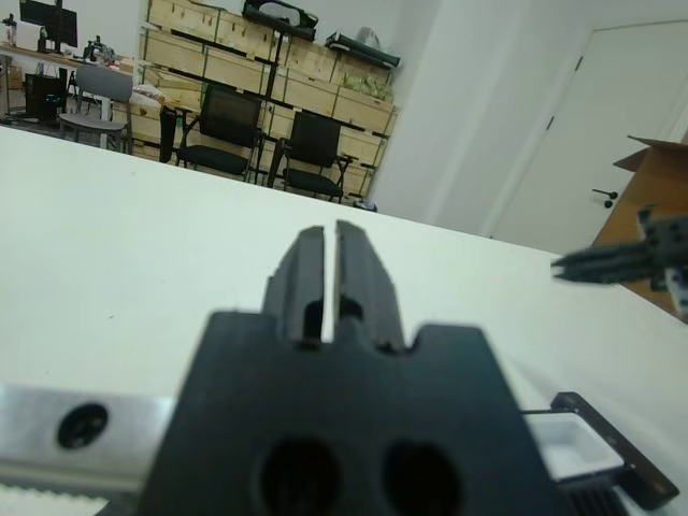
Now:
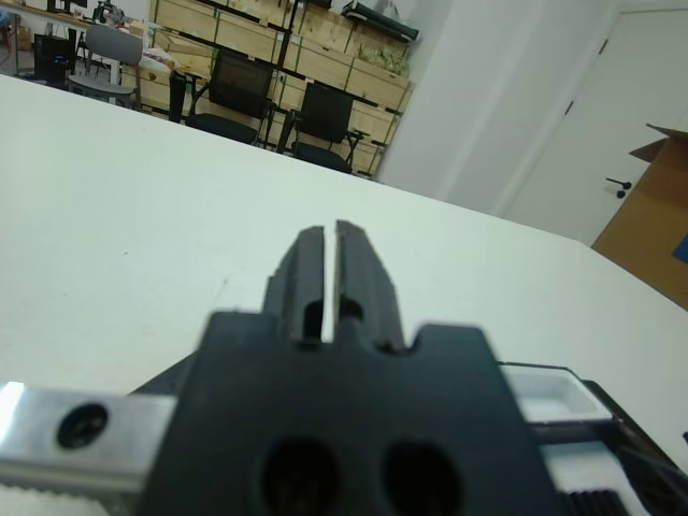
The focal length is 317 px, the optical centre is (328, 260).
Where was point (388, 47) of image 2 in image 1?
[372, 75]
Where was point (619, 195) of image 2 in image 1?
[607, 205]
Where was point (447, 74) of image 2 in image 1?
[430, 98]
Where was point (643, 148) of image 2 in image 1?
[626, 159]
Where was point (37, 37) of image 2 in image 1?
[27, 76]
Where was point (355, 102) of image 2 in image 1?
[342, 128]
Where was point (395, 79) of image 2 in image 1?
[379, 104]
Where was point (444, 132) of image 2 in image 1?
[431, 153]
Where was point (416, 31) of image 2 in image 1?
[398, 59]
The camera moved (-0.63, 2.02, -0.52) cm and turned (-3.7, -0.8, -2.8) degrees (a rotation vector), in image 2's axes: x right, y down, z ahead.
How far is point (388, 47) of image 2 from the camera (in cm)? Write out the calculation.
In image 1: (372, 75)
Lens distortion: small
With the camera's turn undone = (372, 75) rotated by (3.7, 0.8, 2.8) degrees = (388, 49)
Disparity in y = 49 − 47 = 2 px, too small to triangulate
Depth by eye ≈ 329.6 cm
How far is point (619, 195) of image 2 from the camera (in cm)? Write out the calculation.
In image 1: (607, 205)
Lens distortion: small
With the camera's turn undone = (607, 205) rotated by (3.7, 0.8, 2.8) degrees = (621, 197)
Disparity in x = 621 − 619 = 2 px, too small to triangulate
Depth by eye ≈ 216.8 cm
